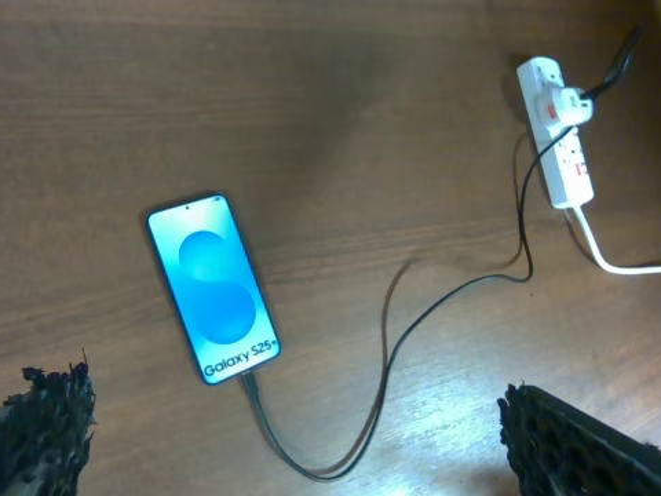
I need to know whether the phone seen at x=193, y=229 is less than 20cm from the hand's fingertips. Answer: no
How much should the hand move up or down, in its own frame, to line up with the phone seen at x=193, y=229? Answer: down 8.7cm
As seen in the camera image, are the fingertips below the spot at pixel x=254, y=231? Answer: yes
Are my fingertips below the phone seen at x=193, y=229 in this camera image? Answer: yes
